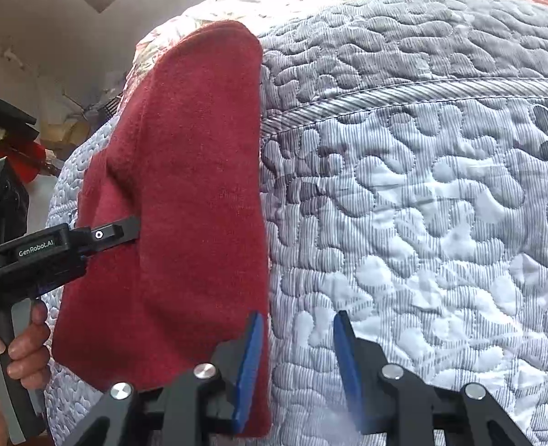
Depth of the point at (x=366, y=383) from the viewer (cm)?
About 6.9 cm.

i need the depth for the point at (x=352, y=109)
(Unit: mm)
The camera is 180 mm from the point at (x=352, y=109).

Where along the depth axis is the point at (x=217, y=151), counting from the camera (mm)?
Depth: 179 mm.

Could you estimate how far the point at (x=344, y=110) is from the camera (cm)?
About 18.2 cm.

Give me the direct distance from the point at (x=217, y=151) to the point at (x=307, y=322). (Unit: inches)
roughly 5.0 in

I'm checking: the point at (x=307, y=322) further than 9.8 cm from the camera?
Yes

